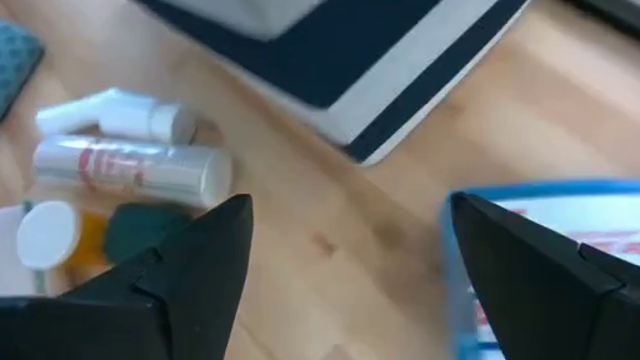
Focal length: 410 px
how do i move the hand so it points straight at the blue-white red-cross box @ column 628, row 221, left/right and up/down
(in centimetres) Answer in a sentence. The horizontal and vertical correction to target the blue-white red-cross box @ column 628, row 221 is 16.3 centimetres right and 6.7 centimetres down.
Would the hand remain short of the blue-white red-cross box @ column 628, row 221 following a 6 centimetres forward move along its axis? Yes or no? Yes
